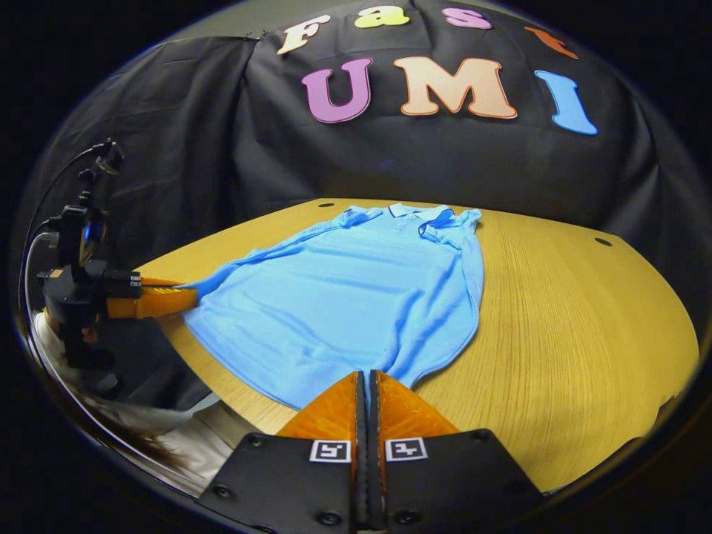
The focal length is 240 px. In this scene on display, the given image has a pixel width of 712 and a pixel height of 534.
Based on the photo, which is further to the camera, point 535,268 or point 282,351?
point 535,268

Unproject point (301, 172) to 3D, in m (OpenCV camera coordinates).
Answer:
(-0.225, -0.437, 0.881)

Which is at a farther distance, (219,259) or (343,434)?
(219,259)

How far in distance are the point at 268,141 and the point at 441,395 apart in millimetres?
1119

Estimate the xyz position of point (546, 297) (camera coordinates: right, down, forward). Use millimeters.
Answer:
(239, 41, 225)

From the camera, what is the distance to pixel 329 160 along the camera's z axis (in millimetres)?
806

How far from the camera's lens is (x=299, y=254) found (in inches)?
15.58

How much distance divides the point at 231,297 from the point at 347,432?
26.9 cm

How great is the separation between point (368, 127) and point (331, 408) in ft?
2.796

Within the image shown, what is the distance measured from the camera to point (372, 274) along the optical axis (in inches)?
12.43

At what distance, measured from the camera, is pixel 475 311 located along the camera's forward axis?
0.218 metres

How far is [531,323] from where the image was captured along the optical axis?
19.0 centimetres

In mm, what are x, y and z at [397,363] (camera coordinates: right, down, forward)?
(33, 87, 173)

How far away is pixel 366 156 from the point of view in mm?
745

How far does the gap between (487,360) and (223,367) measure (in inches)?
9.25

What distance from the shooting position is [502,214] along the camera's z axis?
593 mm

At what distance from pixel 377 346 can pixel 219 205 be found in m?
0.999

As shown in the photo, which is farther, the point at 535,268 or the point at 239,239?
the point at 239,239

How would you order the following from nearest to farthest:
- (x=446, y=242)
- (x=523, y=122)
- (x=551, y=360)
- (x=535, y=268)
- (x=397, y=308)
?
1. (x=551, y=360)
2. (x=397, y=308)
3. (x=535, y=268)
4. (x=446, y=242)
5. (x=523, y=122)

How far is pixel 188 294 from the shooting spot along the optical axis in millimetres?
259

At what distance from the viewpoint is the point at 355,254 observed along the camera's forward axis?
0.373 metres

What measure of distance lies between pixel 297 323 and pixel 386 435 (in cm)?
17.6

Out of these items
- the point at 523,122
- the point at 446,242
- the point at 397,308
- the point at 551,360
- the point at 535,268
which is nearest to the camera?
the point at 551,360
